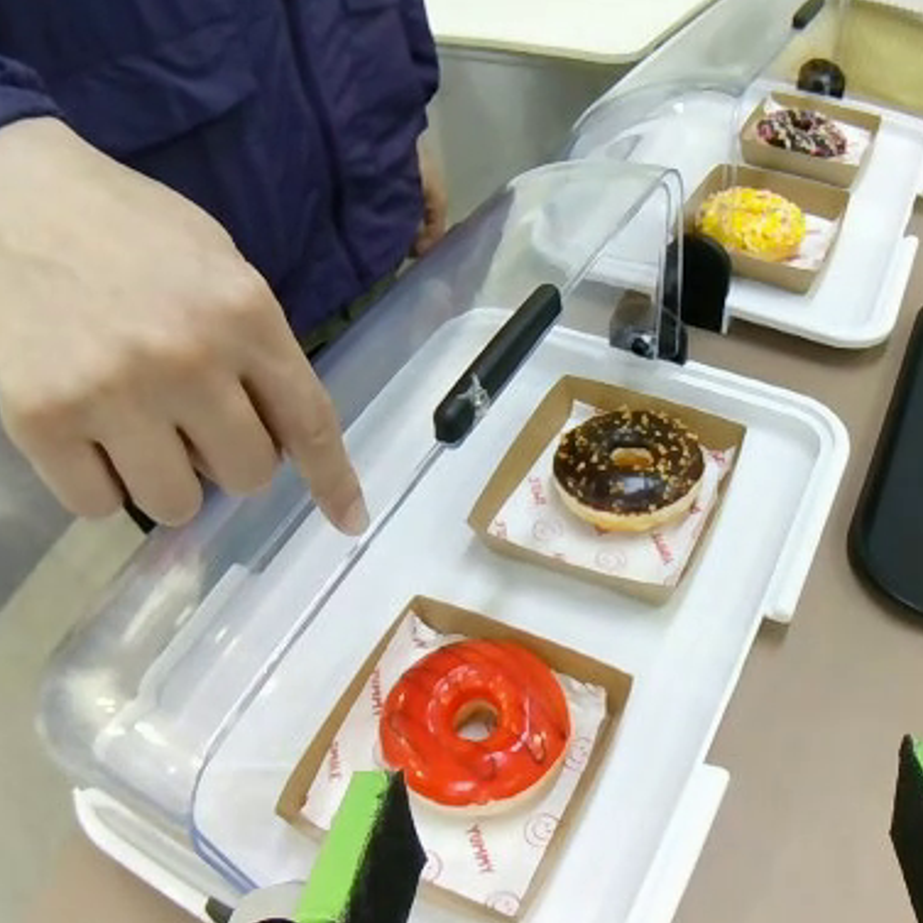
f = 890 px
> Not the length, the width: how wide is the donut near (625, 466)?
Approximately 0.091 meters
